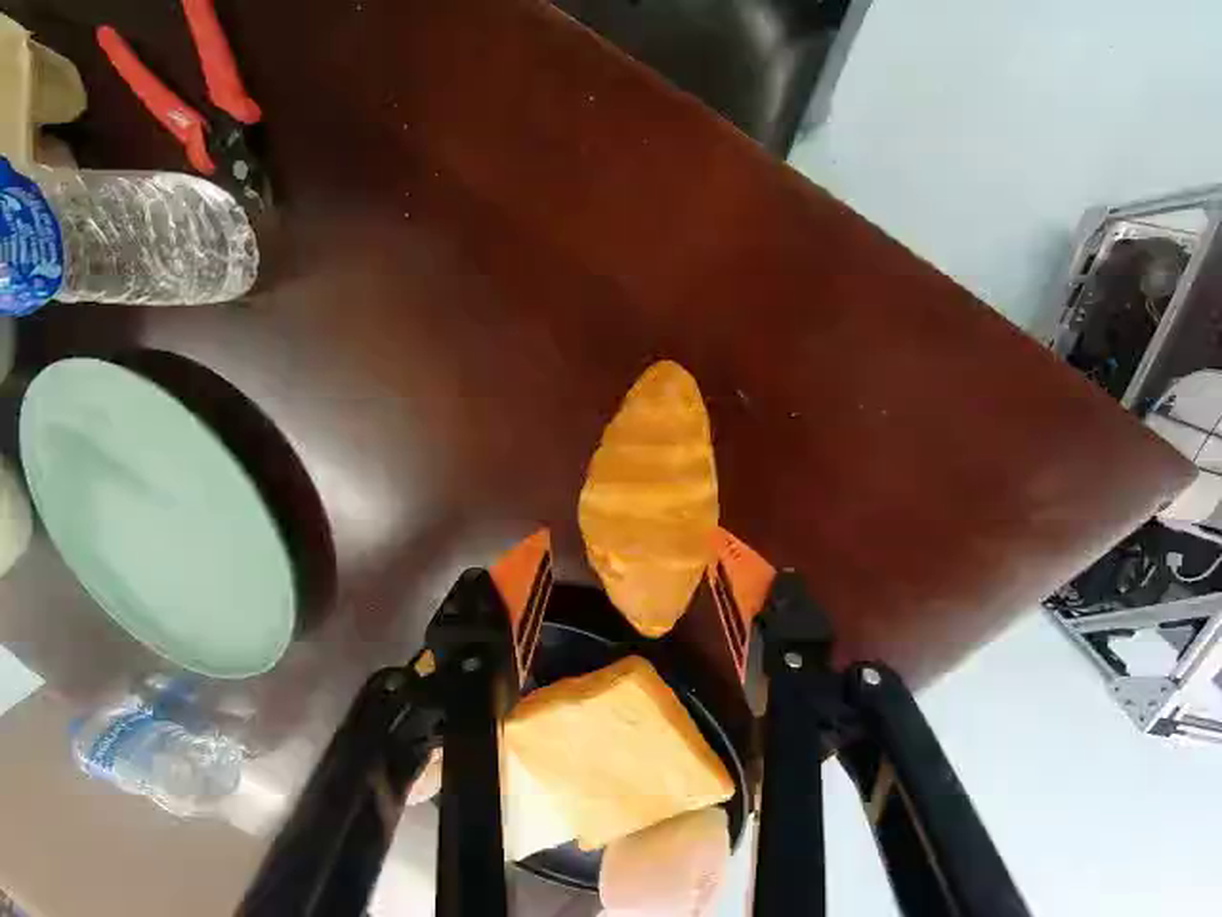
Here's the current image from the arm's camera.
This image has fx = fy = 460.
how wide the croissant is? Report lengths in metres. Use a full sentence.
In reality, the croissant is 0.06 m wide.
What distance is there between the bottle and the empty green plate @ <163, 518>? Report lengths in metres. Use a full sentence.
In the real scene, the bottle and the empty green plate @ <163, 518> are separated by 0.24 m, point to point.
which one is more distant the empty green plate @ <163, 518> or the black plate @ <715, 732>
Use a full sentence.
Depth comparison of the empty green plate @ <163, 518> and the black plate @ <715, 732>: the farther is the empty green plate.
